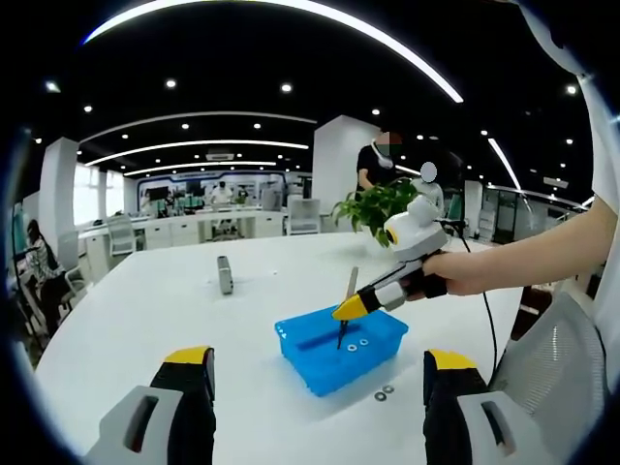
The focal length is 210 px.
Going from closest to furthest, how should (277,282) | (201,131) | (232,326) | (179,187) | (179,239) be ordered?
(232,326) → (277,282) → (179,239) → (201,131) → (179,187)

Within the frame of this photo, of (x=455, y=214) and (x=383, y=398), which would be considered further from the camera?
(x=455, y=214)

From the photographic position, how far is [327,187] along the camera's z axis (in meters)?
3.405

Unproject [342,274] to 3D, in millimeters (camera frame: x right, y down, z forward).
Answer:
(66, 68, 630)

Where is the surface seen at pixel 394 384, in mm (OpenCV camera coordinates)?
(100, 179, 224)

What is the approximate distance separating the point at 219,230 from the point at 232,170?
175.4cm

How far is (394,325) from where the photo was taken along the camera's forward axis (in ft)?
0.957

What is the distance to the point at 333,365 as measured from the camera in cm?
26.1

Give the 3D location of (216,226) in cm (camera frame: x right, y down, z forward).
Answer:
(-232.0, -58.9, 408.2)

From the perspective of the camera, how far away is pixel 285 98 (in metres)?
2.603

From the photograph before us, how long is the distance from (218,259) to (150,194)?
5308 millimetres

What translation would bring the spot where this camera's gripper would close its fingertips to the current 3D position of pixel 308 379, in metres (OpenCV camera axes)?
(-0.018, 0.088, 0.089)

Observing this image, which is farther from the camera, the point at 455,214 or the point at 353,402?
the point at 455,214

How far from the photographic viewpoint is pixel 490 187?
12.503 feet

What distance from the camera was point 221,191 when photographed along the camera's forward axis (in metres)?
4.504

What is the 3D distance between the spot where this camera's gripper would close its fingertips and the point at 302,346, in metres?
0.206

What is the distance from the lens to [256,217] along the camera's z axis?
8.723ft

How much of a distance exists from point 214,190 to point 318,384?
17.413ft

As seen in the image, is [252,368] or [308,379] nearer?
[308,379]

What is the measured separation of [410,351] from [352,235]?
102.2 centimetres

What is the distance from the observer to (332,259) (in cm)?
78.5

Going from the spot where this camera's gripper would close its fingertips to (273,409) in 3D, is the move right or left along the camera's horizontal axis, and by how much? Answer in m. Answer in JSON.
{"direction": "left", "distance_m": 0.059}

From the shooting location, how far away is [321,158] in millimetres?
3526

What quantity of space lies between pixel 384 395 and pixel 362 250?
75.7cm

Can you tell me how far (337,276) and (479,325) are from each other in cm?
42.1

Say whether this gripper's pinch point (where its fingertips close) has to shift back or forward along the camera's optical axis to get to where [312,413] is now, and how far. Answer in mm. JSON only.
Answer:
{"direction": "forward", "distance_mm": 68}

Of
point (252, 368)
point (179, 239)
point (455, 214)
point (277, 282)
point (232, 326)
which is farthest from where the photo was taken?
point (179, 239)
